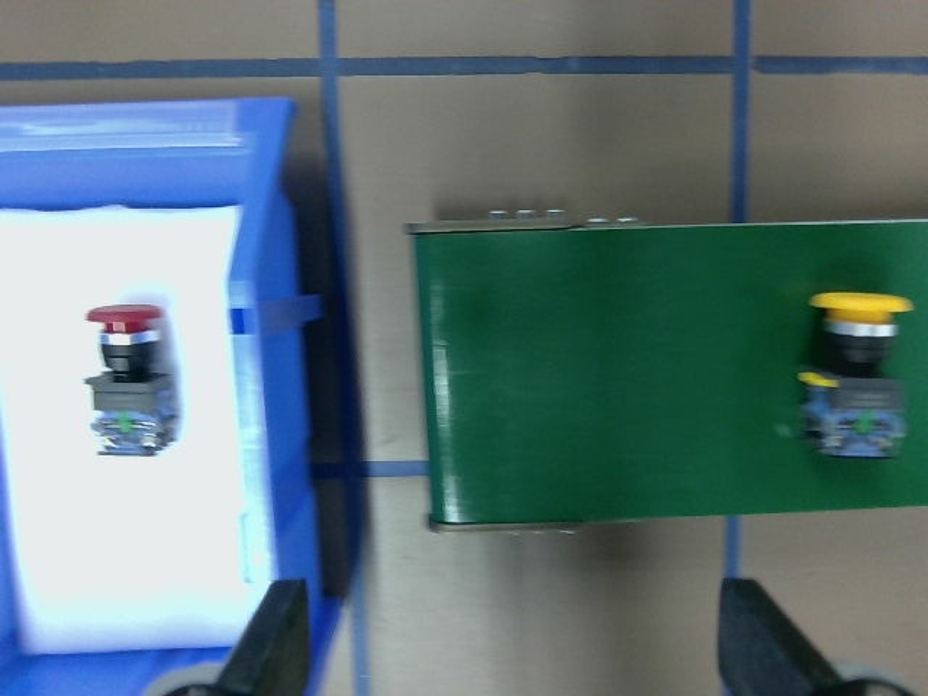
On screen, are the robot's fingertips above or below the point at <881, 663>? above
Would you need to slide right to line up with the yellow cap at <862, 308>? yep
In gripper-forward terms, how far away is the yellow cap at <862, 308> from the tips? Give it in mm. 181mm
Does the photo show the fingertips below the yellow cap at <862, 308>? yep
